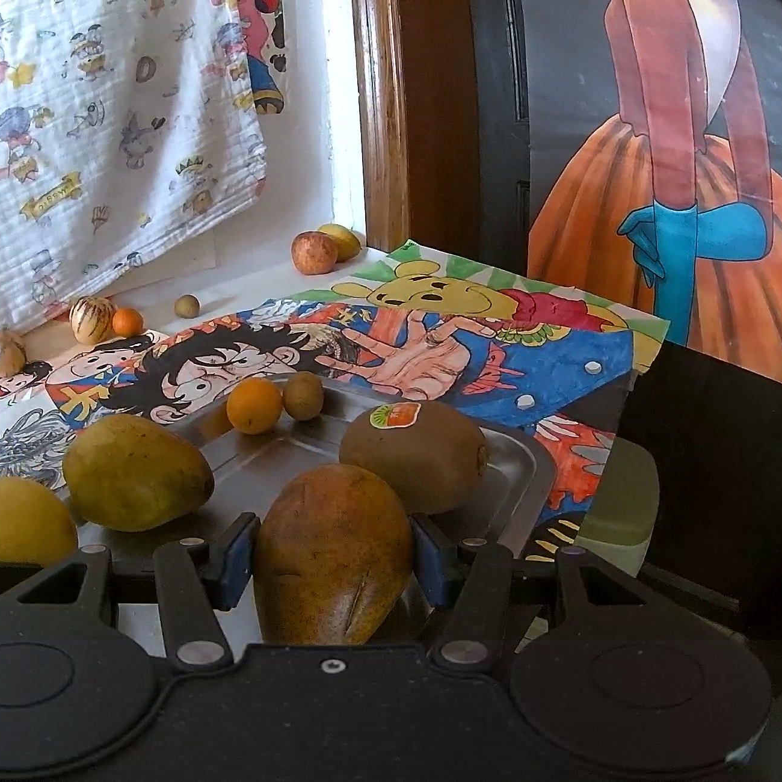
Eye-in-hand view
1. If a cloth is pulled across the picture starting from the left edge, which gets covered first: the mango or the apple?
the mango
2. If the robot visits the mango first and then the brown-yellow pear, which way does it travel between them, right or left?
right
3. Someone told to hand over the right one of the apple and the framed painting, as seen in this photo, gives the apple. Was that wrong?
yes
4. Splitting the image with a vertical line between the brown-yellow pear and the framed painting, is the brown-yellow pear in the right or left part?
left
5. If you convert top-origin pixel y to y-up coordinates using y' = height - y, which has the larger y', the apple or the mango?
the apple
